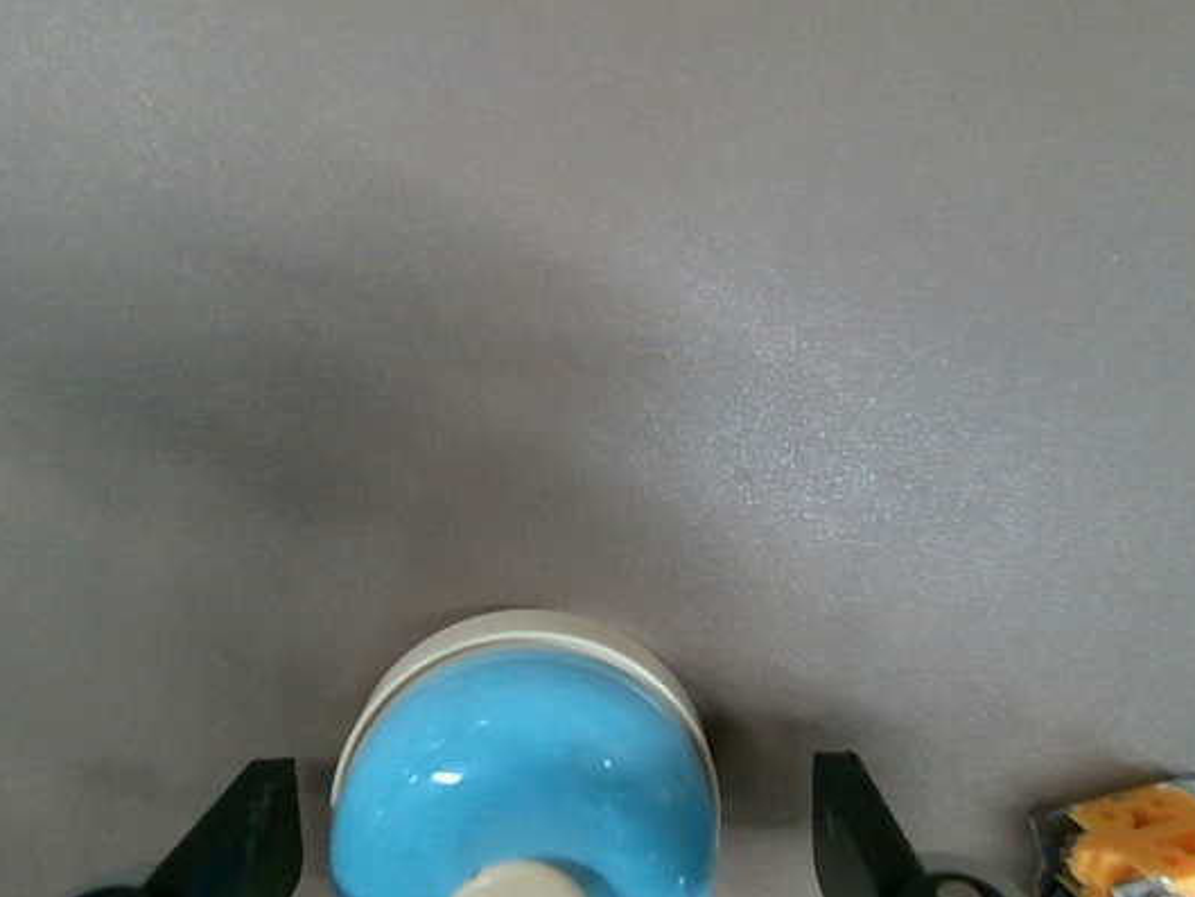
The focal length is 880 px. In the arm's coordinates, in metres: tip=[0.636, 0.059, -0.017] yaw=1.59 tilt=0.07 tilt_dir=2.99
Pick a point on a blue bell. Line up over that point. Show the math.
Blue bell: pixel (522, 810)
Spot straight below the gripper: (555, 771)
Gap right in the picture ≈ -0.003 m
Gap up in the picture ≈ 0.014 m (measured in the arm's xy plane; from this camera angle, the point appears below the landing spot)
Picture right, in the arm's axes = (cos(yaw), sin(yaw)) = (cos(1.59), sin(1.59)) = (-0.019, 1.000)
Picture up, in the arm's axes = (-sin(yaw), cos(yaw)) = (-1.000, -0.019)
Move = gap right × picture right + gap up × picture up = -0.003 × (-0.019, 1.000) + 0.014 × (-1.000, -0.019) = (-0.014, -0.003) m
Goal = tip + move = (0.636, 0.059) + (-0.014, -0.003) = (0.622, 0.056) m
Distance to move = √((-0.014)² + (-0.003)²) = 0.014 m
Lined up before moving (within 0.02 m)? 0.014 < 0.02, so yes
